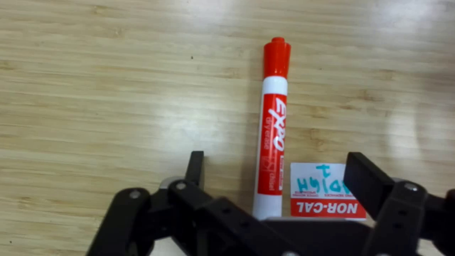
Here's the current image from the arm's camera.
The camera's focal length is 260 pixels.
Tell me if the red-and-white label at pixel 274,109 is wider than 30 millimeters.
no

